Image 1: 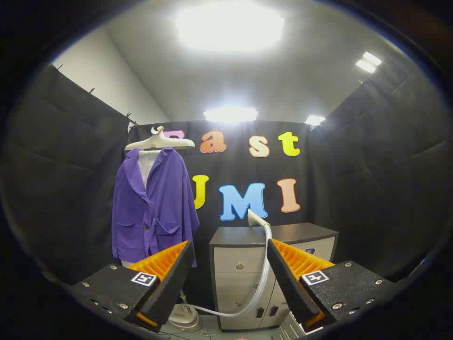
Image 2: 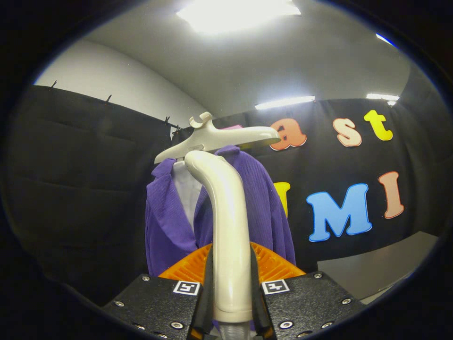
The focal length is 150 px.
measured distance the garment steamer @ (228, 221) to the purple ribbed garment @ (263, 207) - 16 cm
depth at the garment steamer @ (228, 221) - 11 cm
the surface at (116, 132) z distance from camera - 78 cm
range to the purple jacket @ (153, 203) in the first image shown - 55 cm
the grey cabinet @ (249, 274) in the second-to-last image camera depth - 46 cm
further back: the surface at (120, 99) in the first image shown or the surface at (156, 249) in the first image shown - the surface at (120, 99) in the first image shown
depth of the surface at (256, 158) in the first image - 126 cm
